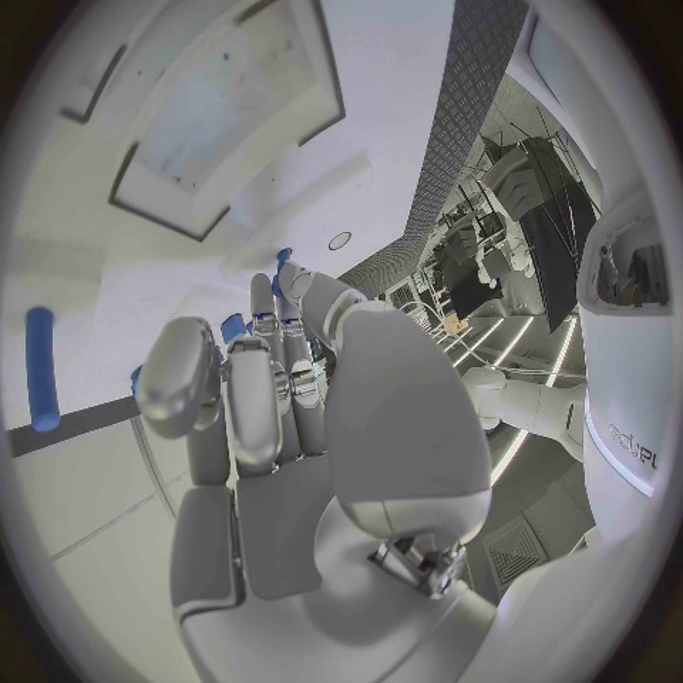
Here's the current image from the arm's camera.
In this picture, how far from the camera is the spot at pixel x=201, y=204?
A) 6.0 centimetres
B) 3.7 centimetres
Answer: A) 6.0 centimetres
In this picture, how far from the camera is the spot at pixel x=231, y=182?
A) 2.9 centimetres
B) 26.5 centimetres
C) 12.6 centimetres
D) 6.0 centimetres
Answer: D) 6.0 centimetres
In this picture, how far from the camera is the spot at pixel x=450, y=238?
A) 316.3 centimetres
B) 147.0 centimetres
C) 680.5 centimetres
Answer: B) 147.0 centimetres
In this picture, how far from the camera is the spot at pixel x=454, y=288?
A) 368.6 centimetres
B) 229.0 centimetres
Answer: B) 229.0 centimetres
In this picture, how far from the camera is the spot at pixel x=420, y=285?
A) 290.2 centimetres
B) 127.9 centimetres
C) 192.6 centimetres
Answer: A) 290.2 centimetres
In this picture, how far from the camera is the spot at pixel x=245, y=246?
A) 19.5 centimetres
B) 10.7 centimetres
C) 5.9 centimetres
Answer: B) 10.7 centimetres
